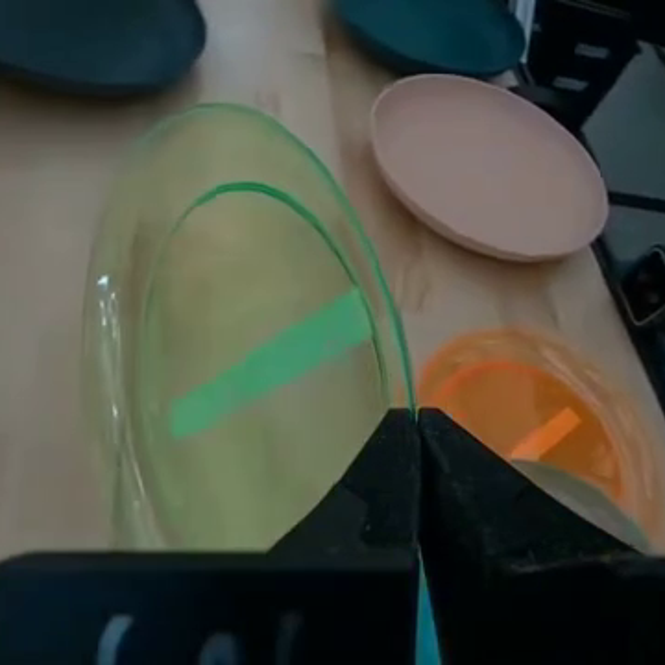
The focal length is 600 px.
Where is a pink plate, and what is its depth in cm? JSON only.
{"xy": [494, 174], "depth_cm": 48.6}
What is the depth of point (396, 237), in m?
0.420
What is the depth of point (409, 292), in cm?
39.6
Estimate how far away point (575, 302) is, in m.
0.440
